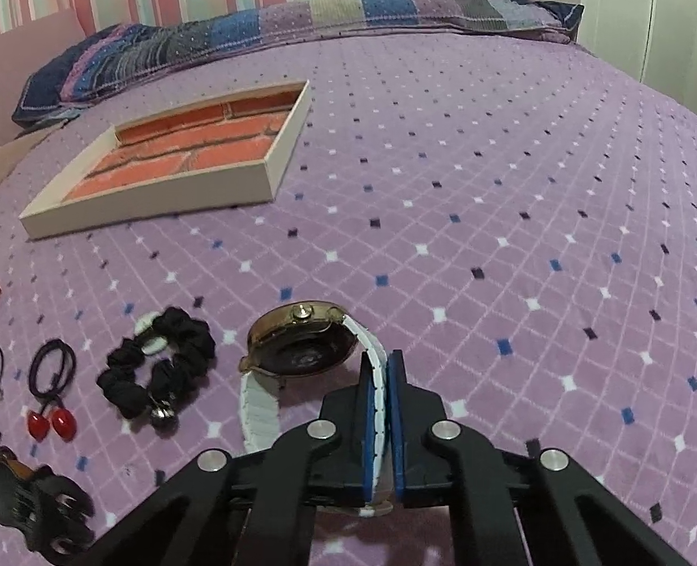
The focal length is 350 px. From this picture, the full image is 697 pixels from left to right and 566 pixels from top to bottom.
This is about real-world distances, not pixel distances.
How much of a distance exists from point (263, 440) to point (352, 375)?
0.165 ft

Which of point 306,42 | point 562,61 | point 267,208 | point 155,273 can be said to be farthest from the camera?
point 306,42

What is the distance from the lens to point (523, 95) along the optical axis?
411 mm

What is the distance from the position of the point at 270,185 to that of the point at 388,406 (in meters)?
0.201

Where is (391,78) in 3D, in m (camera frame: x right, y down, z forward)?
(0.063, -0.320, 0.479)

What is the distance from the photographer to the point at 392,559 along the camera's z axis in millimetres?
97

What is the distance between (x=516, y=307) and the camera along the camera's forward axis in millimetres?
168

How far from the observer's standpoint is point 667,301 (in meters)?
0.150

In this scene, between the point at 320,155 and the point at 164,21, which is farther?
the point at 164,21

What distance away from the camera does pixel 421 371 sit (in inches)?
5.91

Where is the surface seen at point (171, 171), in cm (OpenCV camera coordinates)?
(-19.3, -11.8, 32.9)

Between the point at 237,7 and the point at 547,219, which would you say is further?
the point at 237,7

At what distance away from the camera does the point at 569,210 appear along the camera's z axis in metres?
0.223

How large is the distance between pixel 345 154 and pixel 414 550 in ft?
0.985

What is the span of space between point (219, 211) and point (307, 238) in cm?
9.1

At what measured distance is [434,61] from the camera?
1.831 ft

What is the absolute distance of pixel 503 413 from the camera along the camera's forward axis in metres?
0.130

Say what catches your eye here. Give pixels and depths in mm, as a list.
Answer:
- white watch (301, 351): 132 mm
